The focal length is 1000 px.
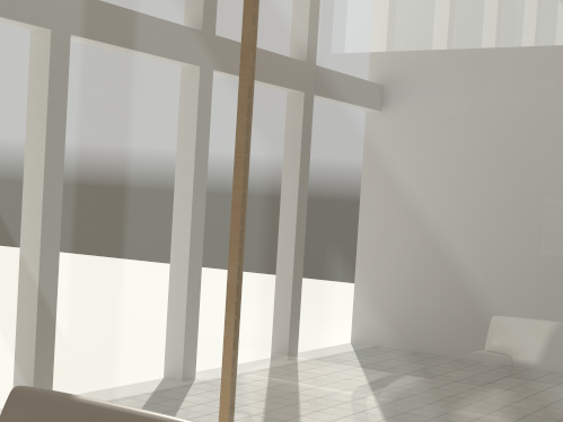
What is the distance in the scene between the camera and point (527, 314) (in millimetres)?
3502

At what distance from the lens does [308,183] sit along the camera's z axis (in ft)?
13.0

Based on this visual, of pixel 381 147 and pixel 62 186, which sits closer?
pixel 381 147

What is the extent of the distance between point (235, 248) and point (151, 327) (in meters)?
0.58

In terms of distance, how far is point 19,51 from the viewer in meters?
4.82

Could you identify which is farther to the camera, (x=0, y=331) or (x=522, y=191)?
(x=0, y=331)

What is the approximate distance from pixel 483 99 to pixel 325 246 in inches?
32.2

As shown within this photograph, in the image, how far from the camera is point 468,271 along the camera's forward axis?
11.9 feet

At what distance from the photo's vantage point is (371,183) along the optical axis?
12.5ft

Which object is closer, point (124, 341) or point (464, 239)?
point (464, 239)

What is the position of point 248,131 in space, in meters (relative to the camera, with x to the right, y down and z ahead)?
(-0.14, -0.32, 4.11)

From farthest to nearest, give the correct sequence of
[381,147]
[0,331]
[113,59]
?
[0,331], [113,59], [381,147]

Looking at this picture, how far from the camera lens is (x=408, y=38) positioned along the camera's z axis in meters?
3.76

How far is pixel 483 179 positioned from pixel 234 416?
1.42 metres

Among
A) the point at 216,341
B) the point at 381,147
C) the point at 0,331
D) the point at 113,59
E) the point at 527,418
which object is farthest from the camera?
the point at 0,331

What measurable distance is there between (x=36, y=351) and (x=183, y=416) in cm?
90

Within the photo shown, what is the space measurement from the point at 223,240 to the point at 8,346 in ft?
4.52

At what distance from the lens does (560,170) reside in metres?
3.46

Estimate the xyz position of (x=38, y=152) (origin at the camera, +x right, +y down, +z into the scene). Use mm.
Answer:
(-1160, -278, 4743)

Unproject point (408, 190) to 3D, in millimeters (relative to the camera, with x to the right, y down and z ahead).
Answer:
(470, -76, 3740)

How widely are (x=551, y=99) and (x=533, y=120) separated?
0.09 m

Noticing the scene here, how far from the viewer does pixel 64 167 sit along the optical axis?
4.65 m

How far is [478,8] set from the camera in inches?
143
